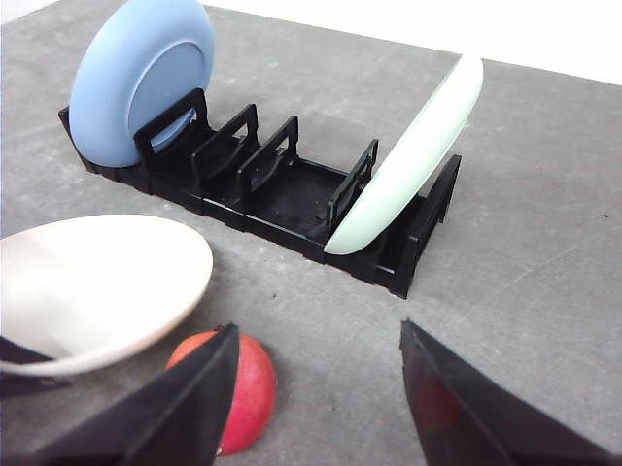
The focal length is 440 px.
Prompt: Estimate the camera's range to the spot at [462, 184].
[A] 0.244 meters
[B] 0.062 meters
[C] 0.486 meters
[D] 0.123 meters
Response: C

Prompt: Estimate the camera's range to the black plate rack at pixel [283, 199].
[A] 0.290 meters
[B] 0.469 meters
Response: B

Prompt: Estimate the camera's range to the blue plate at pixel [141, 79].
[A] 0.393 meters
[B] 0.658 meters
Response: A

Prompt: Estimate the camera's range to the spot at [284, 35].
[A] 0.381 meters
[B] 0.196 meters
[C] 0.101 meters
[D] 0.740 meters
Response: D

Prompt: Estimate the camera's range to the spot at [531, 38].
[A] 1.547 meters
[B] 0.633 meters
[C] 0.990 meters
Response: B

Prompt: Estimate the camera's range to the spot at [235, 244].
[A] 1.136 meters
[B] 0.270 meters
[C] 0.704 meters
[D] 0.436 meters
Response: D

